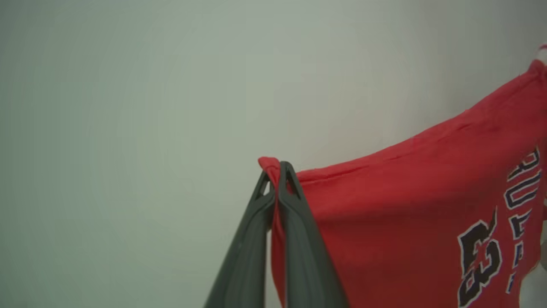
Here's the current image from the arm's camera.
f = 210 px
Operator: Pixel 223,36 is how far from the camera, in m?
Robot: 0.422
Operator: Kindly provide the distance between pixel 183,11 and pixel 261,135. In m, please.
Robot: 0.290
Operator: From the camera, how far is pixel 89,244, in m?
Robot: 0.266
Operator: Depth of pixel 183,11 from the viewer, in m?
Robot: 0.394
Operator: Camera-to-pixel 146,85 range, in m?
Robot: 0.369
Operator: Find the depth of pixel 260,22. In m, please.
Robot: 0.454
